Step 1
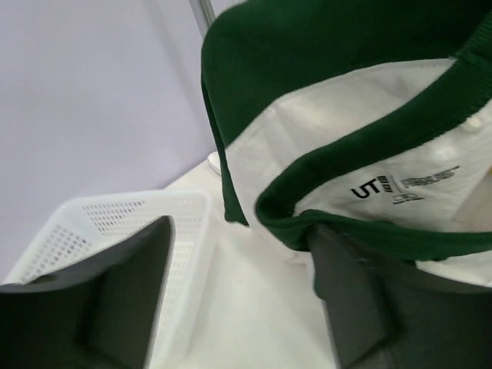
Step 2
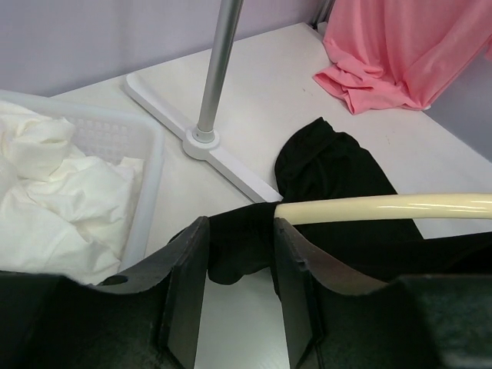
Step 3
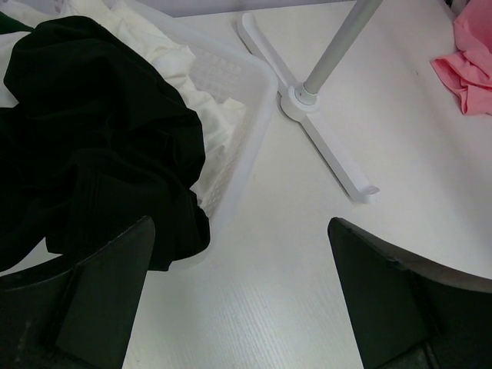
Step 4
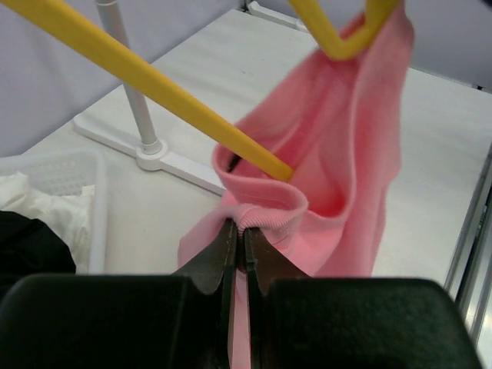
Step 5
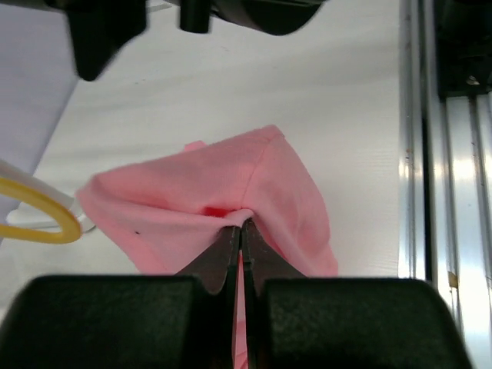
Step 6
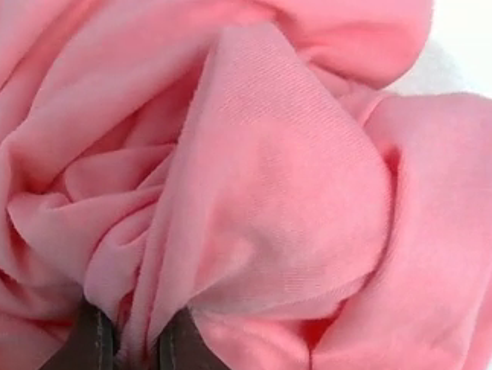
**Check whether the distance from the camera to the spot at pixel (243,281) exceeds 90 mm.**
Yes

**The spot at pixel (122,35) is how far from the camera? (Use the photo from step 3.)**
306 mm

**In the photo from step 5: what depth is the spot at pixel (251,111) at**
477 mm

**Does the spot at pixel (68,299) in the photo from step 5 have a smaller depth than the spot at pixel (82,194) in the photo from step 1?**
Yes

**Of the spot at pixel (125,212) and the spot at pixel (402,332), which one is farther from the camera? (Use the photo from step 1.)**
The spot at pixel (125,212)

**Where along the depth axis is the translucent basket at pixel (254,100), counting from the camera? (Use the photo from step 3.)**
368 mm

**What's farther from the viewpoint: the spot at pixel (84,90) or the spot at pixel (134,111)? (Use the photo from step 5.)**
The spot at pixel (84,90)

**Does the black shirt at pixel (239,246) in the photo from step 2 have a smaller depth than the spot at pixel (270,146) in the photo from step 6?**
No

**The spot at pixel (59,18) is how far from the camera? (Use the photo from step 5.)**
686 mm

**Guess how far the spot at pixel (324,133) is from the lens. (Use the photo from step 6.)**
128 mm

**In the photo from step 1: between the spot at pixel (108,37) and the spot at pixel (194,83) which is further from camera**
The spot at pixel (194,83)

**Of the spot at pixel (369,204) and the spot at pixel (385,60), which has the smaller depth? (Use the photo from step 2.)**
The spot at pixel (369,204)

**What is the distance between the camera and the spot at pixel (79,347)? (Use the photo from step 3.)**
82 mm

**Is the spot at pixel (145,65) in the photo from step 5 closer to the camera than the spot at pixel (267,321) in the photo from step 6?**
No

